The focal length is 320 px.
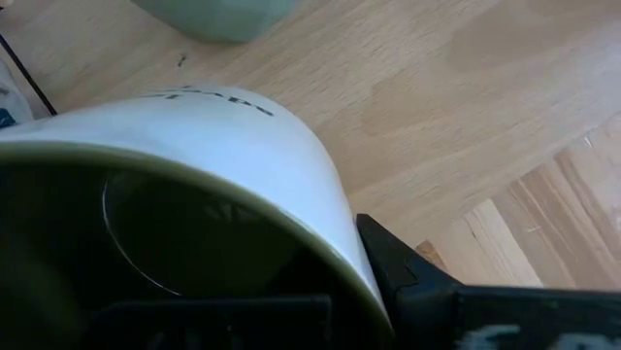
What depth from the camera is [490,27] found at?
5.46 inches

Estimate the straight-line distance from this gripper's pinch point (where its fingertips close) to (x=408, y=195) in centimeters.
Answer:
4.8

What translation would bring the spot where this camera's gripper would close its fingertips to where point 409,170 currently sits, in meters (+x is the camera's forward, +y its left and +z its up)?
(0.034, -0.032, 0.021)

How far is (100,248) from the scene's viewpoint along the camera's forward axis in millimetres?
117

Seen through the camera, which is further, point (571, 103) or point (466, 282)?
point (466, 282)

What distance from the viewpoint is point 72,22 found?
0.143 meters

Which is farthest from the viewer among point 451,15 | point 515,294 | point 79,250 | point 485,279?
point 485,279

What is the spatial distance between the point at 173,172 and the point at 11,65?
16.0cm

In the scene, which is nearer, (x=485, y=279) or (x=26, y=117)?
(x=26, y=117)

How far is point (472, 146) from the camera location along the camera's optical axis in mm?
142

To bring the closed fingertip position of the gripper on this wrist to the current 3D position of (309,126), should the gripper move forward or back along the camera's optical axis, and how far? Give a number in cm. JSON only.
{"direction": "forward", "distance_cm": 3.4}

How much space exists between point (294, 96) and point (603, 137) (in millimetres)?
185

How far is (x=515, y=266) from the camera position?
19.1 centimetres

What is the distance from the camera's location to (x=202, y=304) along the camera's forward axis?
0.115 ft

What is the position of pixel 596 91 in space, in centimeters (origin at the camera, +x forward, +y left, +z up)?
(13.9, -12.4, 3.8)

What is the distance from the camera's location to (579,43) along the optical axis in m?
0.138

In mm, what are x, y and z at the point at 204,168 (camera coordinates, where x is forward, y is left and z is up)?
(54, 19, 1)

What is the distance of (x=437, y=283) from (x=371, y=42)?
113 mm

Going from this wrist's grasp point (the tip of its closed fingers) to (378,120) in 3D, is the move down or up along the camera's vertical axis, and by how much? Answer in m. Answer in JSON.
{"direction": "up", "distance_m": 0.044}

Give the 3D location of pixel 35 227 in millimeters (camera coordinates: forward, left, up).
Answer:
(94, 85, -15)

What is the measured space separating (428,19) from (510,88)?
48 mm

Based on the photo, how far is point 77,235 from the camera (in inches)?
4.26

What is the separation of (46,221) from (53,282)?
0.019 meters

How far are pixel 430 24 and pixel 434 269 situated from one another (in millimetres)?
115

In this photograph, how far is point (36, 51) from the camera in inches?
5.68

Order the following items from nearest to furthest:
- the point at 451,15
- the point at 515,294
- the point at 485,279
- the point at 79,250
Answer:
the point at 515,294 < the point at 79,250 < the point at 451,15 < the point at 485,279

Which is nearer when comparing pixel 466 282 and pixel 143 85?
pixel 143 85
